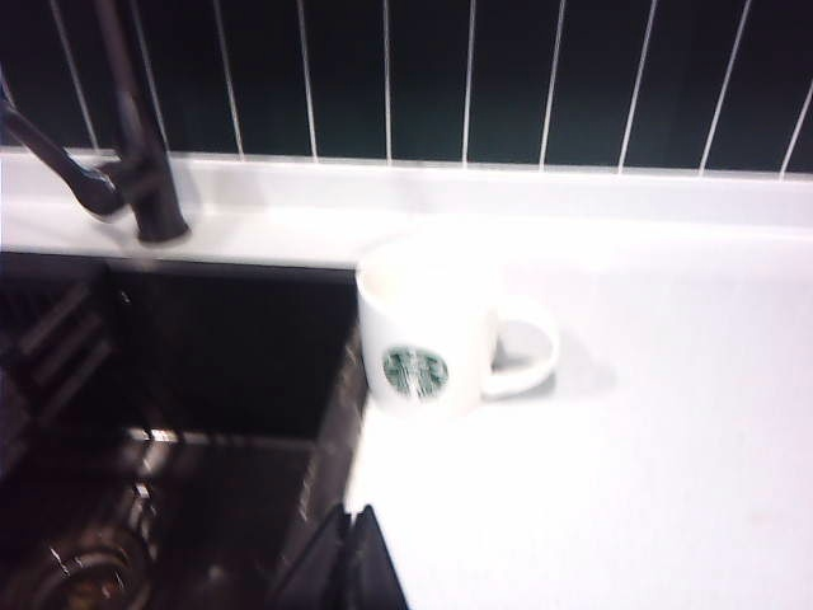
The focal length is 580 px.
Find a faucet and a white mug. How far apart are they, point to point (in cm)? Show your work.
Faucet: pixel (136, 181), depth ≈ 50.2 cm
White mug: pixel (416, 359), depth ≈ 32.8 cm
Offset across the image ≈ 27.7 cm
Depth offset = 50.2 - 32.8 = 17.4 cm
Total distance = sqrt(offset across the image^2 + depth offset^2) = sqrt(27.7^2 + 17.4^2) = 32.7 cm
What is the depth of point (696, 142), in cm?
55.3
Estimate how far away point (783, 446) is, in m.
0.348
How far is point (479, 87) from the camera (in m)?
0.542
